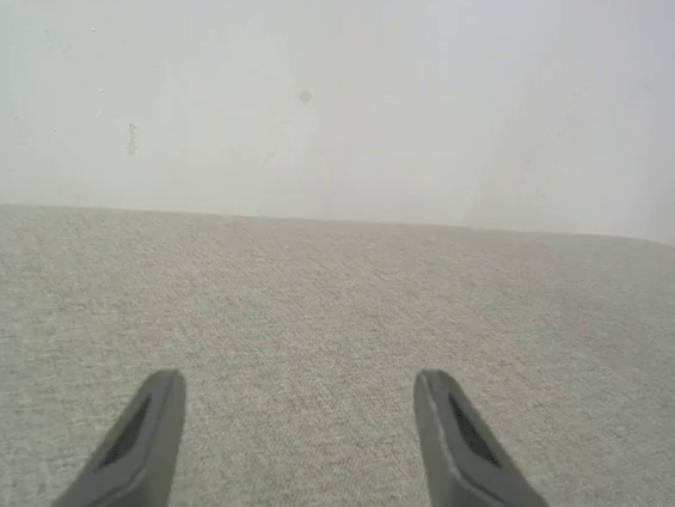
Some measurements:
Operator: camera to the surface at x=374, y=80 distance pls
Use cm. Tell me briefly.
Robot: 47.3 cm from the camera.
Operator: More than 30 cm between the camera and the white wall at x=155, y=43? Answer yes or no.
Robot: Yes.
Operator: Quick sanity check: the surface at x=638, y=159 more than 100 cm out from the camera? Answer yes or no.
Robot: No.
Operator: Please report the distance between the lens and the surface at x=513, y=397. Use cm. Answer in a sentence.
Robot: I'd estimate 22.0 cm.
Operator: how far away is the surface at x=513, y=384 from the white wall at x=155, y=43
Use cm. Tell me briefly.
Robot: About 30.2 cm, straight-line.
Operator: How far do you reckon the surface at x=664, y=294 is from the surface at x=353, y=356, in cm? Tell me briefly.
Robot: approx 24.0 cm
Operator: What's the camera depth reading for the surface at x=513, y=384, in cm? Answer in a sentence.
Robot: Its depth is about 22.8 cm.
